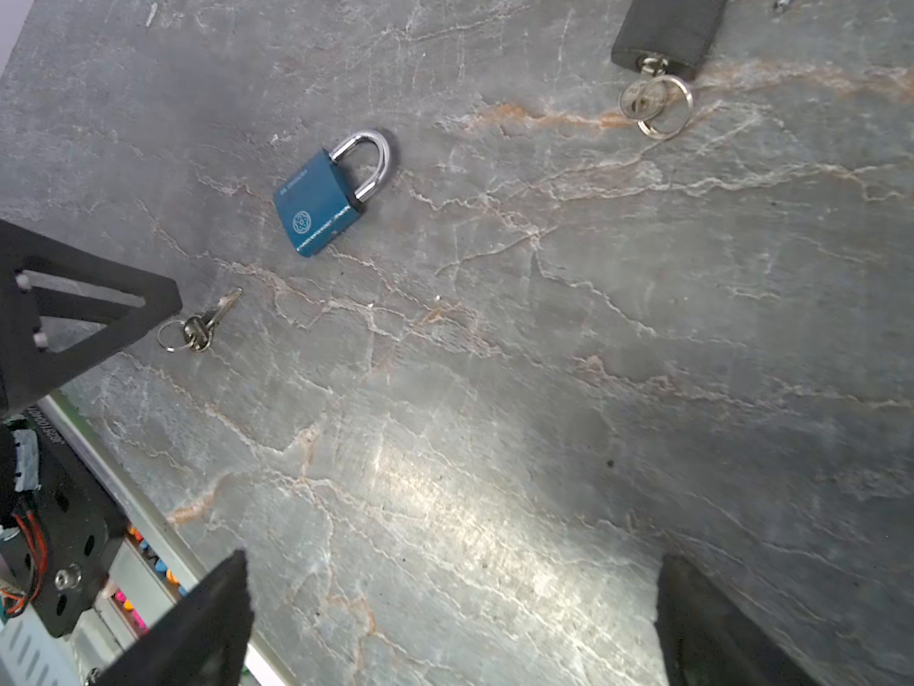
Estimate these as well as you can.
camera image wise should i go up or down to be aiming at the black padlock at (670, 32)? up
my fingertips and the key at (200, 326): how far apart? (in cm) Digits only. 21.8
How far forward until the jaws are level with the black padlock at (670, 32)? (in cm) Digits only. 13.3
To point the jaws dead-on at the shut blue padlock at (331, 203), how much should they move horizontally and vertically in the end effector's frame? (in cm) left 5.3, up 3.3
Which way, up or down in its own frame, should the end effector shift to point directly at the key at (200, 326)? down
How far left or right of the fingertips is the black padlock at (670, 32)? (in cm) right 8.2
